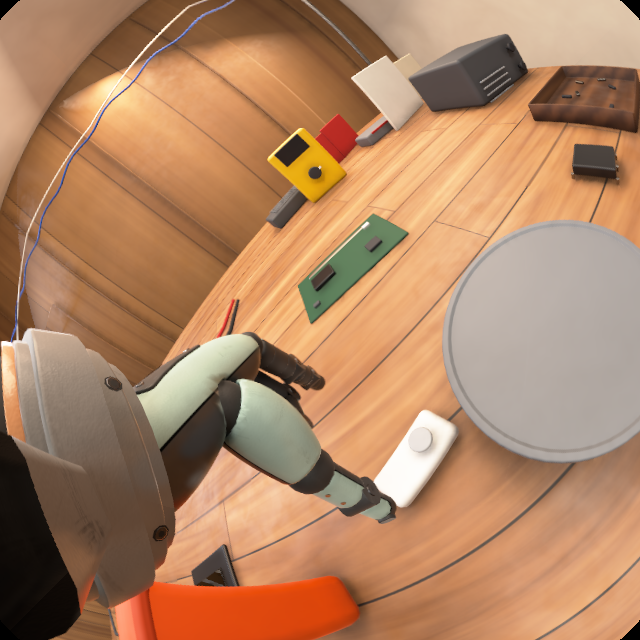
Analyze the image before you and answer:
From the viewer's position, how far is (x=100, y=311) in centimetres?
126.6

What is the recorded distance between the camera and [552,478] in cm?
10.3

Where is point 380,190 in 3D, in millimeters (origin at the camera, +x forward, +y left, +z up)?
(494, -125, 268)

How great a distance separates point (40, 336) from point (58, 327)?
6.686ft

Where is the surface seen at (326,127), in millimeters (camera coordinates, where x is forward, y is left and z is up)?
(771, -23, 687)

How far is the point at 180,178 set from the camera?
112.8 cm

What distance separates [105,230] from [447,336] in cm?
166.8

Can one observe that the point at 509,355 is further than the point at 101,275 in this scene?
No

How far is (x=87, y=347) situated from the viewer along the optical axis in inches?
51.04

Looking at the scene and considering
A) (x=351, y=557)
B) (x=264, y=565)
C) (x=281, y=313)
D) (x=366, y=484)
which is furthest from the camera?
(x=281, y=313)

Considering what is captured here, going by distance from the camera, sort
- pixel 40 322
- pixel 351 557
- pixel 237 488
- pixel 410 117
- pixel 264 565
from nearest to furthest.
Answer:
pixel 351 557 → pixel 264 565 → pixel 237 488 → pixel 410 117 → pixel 40 322

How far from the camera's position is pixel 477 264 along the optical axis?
18.1 centimetres

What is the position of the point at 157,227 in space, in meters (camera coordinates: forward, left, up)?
(1.203, 0.893, 0.508)

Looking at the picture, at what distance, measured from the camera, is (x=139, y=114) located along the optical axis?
861 mm

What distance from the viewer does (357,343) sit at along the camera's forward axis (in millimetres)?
313

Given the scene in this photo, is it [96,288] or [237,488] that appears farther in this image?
[96,288]

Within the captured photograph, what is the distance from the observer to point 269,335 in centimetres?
48.5

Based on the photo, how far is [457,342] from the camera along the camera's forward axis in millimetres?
164

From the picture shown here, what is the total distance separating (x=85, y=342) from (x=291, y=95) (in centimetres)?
199.1

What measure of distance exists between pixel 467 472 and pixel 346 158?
971mm

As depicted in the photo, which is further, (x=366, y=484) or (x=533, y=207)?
(x=533, y=207)

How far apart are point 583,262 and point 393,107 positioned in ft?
2.614

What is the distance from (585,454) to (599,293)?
0.096m
